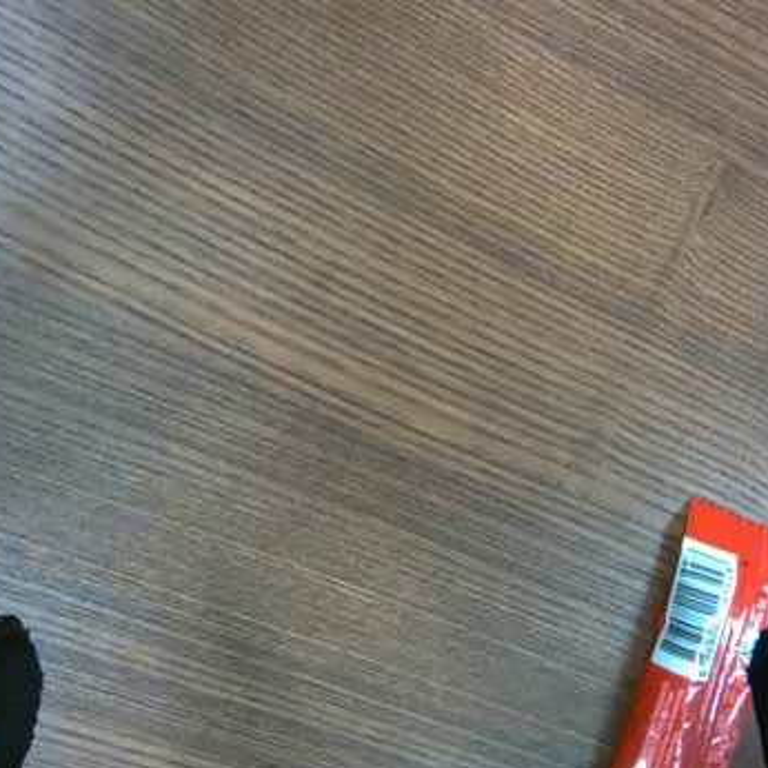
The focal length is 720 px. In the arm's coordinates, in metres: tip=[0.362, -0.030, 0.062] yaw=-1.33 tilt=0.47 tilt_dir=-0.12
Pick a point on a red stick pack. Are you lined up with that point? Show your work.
Red stick pack: pixel (740, 558)
Going straight down, the gripper lands at: (340, 539)
Offset right in the image ≈ 0.101 m
Offset up in the image ≈ -0.006 m
Image right, in the arm's axes = (cos(yaw), sin(yaw)) = (cos(-1.33), sin(-1.33)) = (0.238, -0.971)
Image up, in the arm's axes = (-sin(yaw), cos(yaw)) = (0.971, 0.238)
Move = offset right × image right + offset up × image up = 0.101 × (0.238, -0.971) + (-0.006) × (0.971, 0.238) = (0.018, -0.099) m
Target = tip + move = (0.362, -0.030) + (0.018, -0.099) = (0.380, -0.129) m
Distance to move = √(0.018² + (-0.099)²) = 0.101 m
Lined up (within 0.02 m)? 0.101 ≥ 0.02, so no
